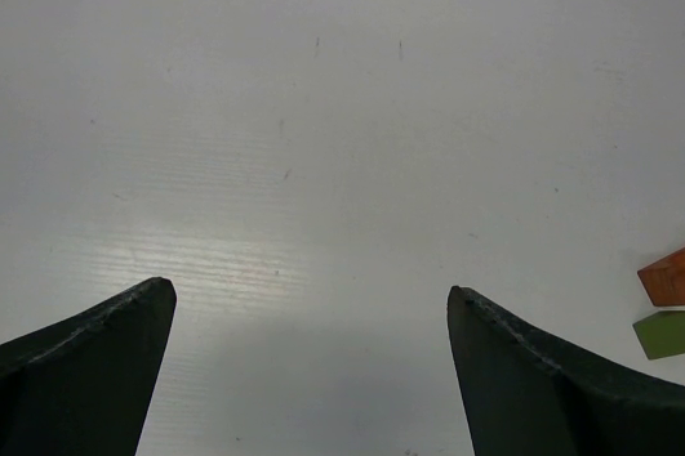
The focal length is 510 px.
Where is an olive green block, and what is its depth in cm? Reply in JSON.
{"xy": [670, 332], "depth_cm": 36.4}
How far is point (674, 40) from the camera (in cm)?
41.9
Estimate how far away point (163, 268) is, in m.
0.343
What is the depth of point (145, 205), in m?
0.348
